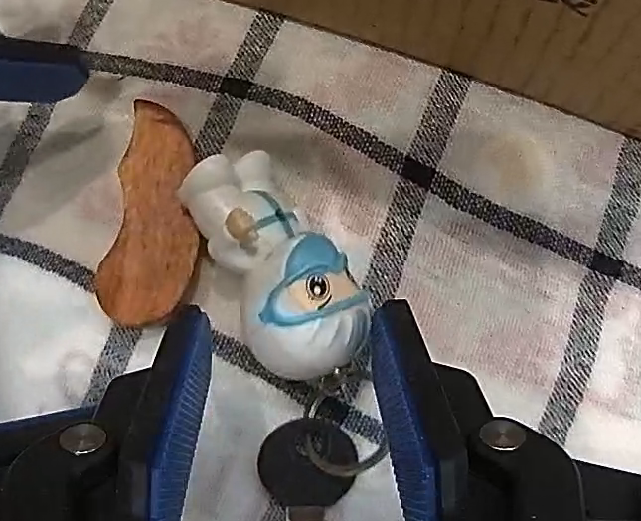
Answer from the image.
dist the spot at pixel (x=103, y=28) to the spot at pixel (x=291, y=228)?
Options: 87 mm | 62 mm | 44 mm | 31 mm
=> 87 mm
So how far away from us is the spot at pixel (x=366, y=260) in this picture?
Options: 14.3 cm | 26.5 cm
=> 14.3 cm
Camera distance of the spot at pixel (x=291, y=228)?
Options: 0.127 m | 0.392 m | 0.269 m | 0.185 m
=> 0.127 m
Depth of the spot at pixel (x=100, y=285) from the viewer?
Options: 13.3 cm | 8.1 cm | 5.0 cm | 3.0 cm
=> 13.3 cm
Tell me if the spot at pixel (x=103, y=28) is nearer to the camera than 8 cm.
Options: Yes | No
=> No
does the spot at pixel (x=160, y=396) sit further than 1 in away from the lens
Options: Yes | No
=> Yes
